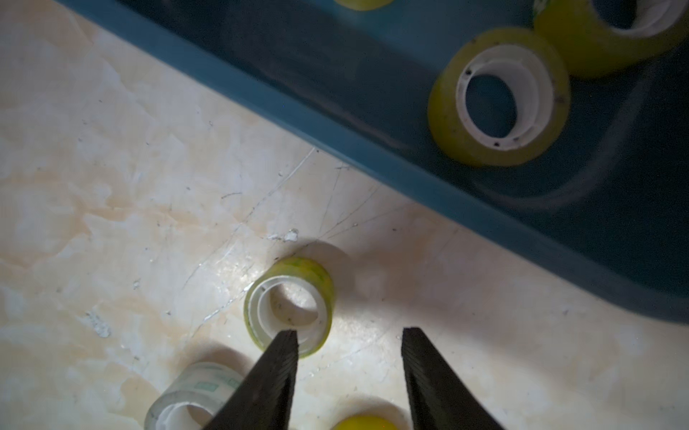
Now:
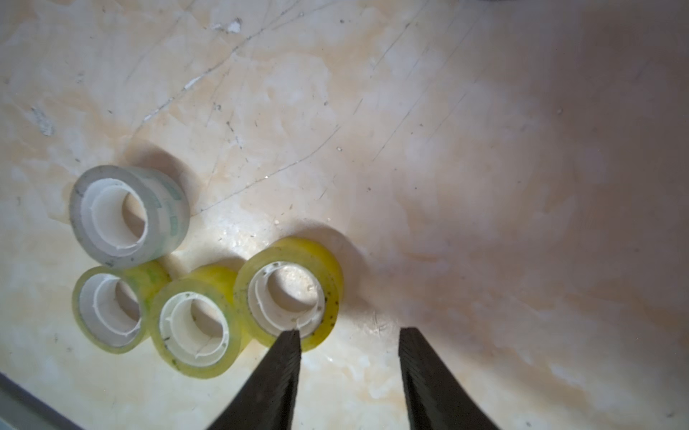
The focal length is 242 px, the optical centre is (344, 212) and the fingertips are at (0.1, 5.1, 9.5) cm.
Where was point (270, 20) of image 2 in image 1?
[325, 230]
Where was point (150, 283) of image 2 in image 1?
out of view
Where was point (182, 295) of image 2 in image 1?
out of view
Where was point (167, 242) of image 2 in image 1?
out of view
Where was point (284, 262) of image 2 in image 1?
out of view
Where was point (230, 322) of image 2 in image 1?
out of view
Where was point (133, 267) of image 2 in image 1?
out of view
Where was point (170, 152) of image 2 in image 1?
[232, 347]
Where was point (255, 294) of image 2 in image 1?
out of view
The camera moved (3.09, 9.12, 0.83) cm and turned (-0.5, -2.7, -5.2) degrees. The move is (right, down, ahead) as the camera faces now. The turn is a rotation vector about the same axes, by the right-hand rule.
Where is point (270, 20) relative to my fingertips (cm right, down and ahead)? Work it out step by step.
In image 1: (325, 230)
Lens distortion: small
With the camera's turn undone = (325, 230) rotated by (0.5, 2.7, 5.2) degrees = (335, 227)
Parallax in y = 227 - 20 = 207 px
Pixels from centre = 227 - 212 = 15 px
Depth = (focal length * move down - pixels from centre * move ahead) / parallax = (242 * 9.12 - 15 * 0.83) / 207 = (2207.04 - 12.45) / 207 = 2194.59 / 207 = 10.6 cm
Right of the camera ~ -3.3 cm
Down from the camera ~ -7.9 cm
Offset = (right, down, depth) - fingertips = (-3.3, -7.9, 10.6) - (0.1, 5.1, 9.5) = (-3.4, -13.0, 1.1) cm
Between the fingers? no
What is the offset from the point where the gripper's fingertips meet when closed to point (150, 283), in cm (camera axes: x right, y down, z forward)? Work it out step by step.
In image 1: out of view, so can't triangulate
Depth by eye ~ 12.2 cm
Right of the camera ~ -9.8 cm
Down from the camera ~ 3.3 cm
Offset = (right, down, depth) - fingertips = (-9.8, 3.3, 12.2) - (0.1, 5.1, 9.5) = (-9.9, -1.8, 2.7) cm
Between the fingers? no
